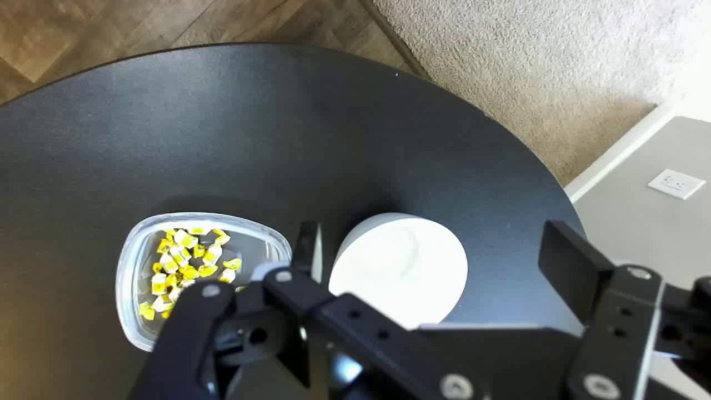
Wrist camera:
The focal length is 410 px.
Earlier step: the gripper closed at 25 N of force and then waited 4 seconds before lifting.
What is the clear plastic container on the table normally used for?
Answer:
It is normally used for storing food or small items.
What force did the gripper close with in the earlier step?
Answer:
25 N
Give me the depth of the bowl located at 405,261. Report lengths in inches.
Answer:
approx. 21 inches
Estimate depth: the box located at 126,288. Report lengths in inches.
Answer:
approx. 17 inches
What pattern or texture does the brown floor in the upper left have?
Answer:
It has a wood-grain pattern with visible lines between the planks.
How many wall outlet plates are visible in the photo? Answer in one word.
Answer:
One
